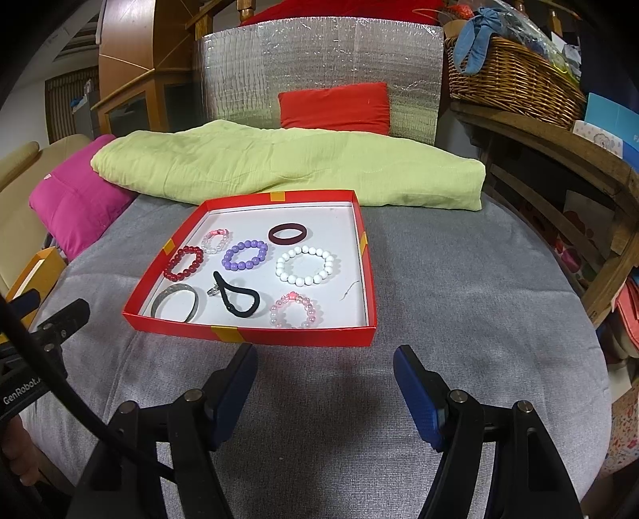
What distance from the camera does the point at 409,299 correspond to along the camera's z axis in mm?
251

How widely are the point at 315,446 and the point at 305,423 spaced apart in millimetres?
20

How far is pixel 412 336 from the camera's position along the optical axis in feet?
0.710

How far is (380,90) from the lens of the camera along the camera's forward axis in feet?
2.226

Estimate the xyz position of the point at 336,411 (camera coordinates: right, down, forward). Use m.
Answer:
(0.010, 0.099, 0.167)

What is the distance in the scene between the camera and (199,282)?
10.48 inches

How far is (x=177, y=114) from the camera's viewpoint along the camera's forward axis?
2.324 ft

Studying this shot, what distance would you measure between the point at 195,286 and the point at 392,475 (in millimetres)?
274

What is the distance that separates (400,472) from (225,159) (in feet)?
1.754

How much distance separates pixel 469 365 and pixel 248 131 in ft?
2.390

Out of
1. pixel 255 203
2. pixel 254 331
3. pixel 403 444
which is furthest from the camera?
pixel 255 203

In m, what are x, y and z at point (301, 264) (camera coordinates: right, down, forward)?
(-0.025, -0.019, 0.285)

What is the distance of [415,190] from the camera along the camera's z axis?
1.264ft

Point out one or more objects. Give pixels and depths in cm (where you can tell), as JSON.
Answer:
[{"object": "wicker basket", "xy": [511, 80]}, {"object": "dark maroon band", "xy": [288, 232]}, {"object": "ring", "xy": [237, 300]}, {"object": "red box lid", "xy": [248, 334], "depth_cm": 19.8}, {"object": "silver bangle", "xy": [175, 302]}]

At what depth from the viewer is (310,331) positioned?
19.2 cm

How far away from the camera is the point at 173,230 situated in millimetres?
373

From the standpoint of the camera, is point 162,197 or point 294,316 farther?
point 162,197

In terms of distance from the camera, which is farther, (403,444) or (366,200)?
(366,200)
